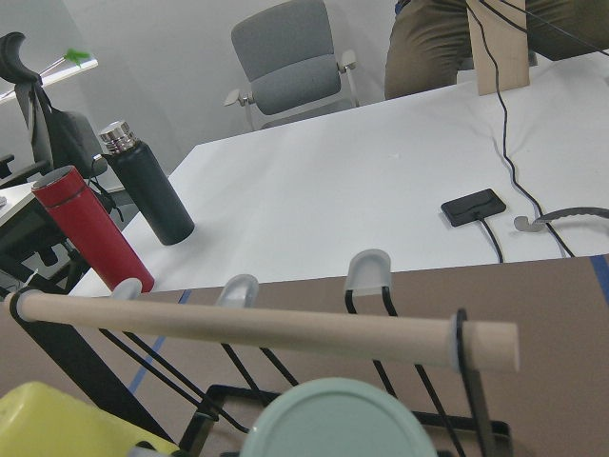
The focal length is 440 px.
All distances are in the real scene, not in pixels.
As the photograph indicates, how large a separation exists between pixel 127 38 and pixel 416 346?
2.633 m

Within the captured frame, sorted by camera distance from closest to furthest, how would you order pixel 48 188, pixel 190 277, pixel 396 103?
pixel 48 188, pixel 190 277, pixel 396 103

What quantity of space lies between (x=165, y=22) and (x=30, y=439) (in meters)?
2.418

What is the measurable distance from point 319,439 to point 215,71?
2401 mm

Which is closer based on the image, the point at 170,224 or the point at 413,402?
the point at 413,402

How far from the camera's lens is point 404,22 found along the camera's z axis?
1124mm

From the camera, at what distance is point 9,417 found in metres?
0.182

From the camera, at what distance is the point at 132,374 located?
1.414ft

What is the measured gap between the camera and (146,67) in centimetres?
242.2

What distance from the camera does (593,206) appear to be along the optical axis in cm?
55.2

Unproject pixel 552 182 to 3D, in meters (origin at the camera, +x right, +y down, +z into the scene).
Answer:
(0.344, -0.067, 0.613)

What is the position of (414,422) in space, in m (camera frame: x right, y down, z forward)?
(0.039, 0.068, 0.157)

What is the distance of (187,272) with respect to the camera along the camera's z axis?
0.731m

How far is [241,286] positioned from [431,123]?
0.750m

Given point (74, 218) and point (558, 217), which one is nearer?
point (558, 217)

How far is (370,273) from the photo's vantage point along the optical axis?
197 mm

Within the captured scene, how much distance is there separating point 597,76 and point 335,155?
0.495 m

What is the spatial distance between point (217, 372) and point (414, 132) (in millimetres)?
634

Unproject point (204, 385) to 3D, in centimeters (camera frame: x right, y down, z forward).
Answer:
(-8.9, 13.7, 39.0)

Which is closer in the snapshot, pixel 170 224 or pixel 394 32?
pixel 170 224

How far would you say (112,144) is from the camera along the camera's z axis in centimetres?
71.4

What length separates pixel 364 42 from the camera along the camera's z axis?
2.098 meters

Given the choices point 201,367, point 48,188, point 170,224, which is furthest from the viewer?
point 170,224
